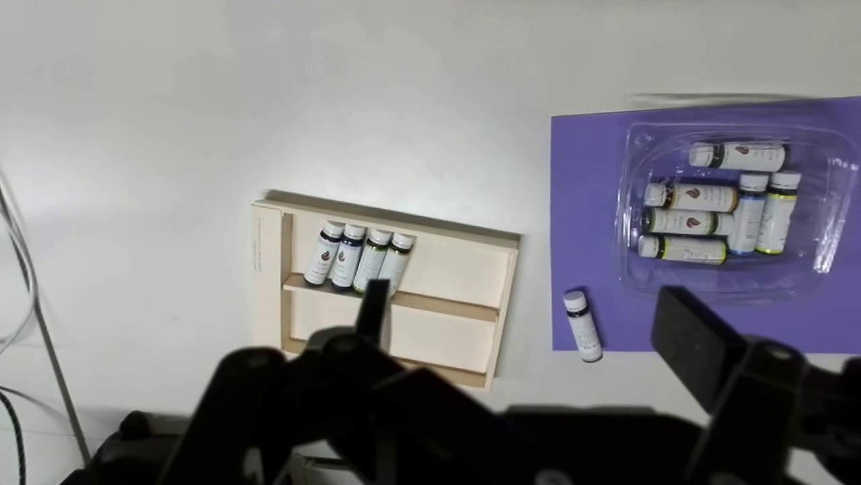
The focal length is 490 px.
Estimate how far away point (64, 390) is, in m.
0.69
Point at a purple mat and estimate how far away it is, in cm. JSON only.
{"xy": [578, 202], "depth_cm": 50.2}
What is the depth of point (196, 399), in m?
0.66
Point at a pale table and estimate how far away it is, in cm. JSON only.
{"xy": [417, 120], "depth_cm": 49.8}
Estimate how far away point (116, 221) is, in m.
0.58
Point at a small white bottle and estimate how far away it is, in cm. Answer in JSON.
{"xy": [584, 329], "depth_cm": 52.3}
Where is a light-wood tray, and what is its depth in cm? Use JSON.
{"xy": [443, 305], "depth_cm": 55.0}
